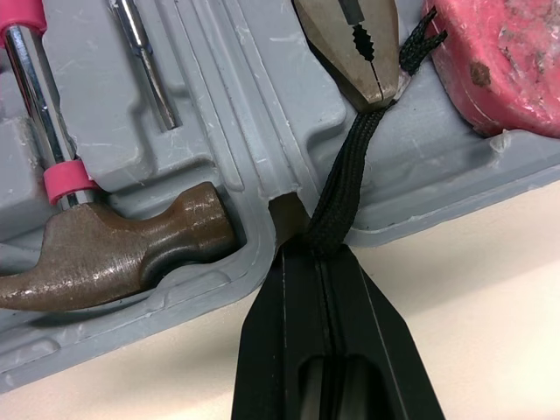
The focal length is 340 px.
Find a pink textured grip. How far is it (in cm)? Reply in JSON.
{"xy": [65, 178], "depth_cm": 8.9}
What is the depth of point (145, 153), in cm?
8.9
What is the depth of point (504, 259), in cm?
9.8
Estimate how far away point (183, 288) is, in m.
0.088
